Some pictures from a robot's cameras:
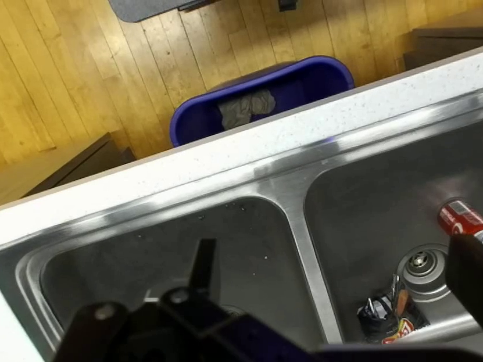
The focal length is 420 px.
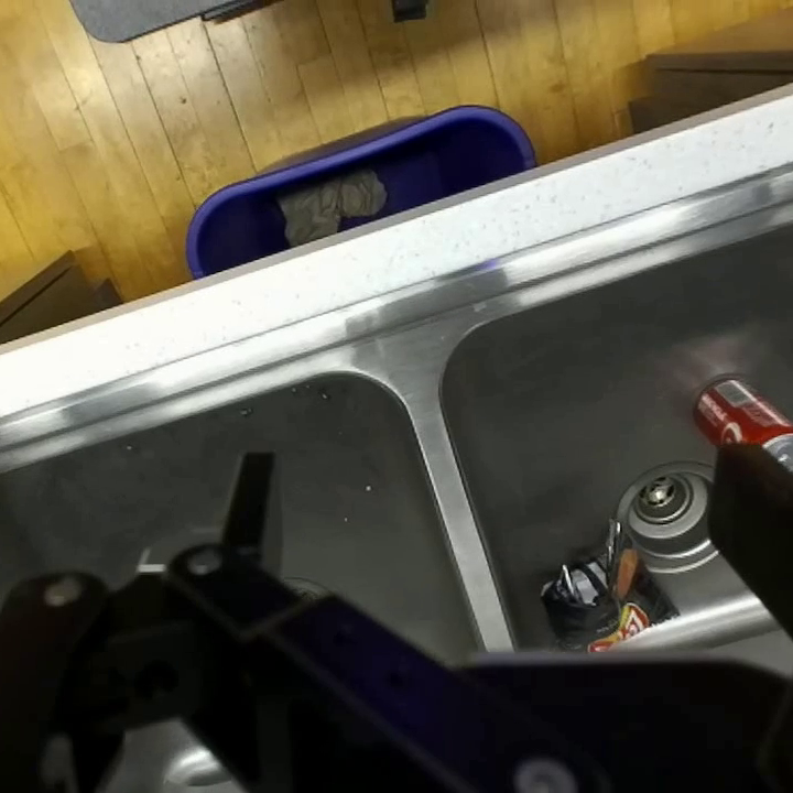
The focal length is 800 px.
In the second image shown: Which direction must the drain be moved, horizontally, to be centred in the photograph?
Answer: left
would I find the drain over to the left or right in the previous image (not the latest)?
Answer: right
